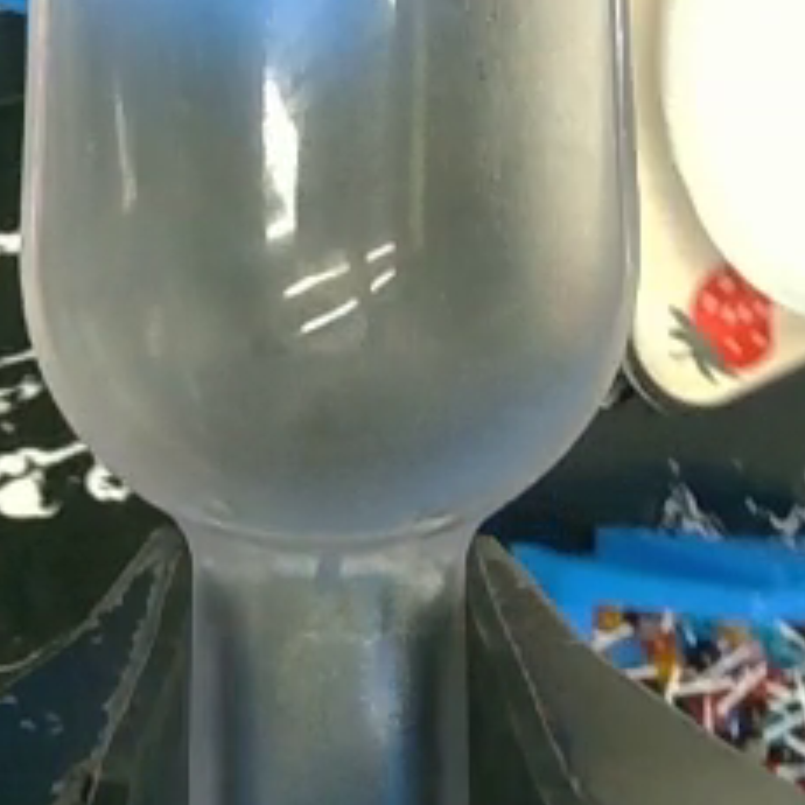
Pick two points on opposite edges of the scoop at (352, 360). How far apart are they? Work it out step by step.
Actual size ≈ 5.2 cm
Edge pixels: (43, 360), (617, 360)
Size in pixels = 617 - 43 = 574 px
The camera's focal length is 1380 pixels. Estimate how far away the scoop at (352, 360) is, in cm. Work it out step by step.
Depth = focal length × actual size / size in pixels = 1380 × 5.2 / 574 = 12.5 cm
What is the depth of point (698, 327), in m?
0.571
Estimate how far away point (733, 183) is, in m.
0.529
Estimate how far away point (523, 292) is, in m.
0.120
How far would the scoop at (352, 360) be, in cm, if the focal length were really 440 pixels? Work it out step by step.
Depth = focal length × actual size / size in pixels = 440 × 5.2 / 574 = 4.0 cm
